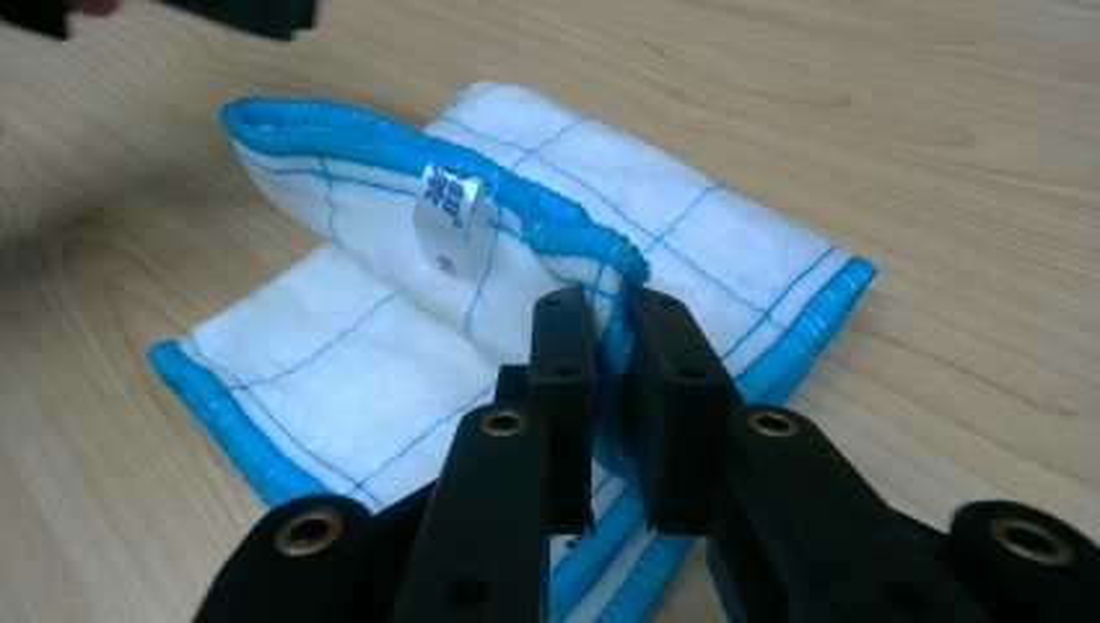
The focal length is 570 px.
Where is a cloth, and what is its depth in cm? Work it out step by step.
Location: (330, 377)
Edge pixels: (226, 310), (871, 267)
Size in pixels = √((871 − 226)² + (310 − 267)²) = 646 px
True size ≈ 17.5 cm
Depth = focal length × true size / size in pixels = 570 × 17.5 / 646 = 15.4 cm
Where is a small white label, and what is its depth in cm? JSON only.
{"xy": [452, 208], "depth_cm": 10.0}
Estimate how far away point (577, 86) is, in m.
0.239
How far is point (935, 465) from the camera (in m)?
0.128
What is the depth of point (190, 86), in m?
0.279
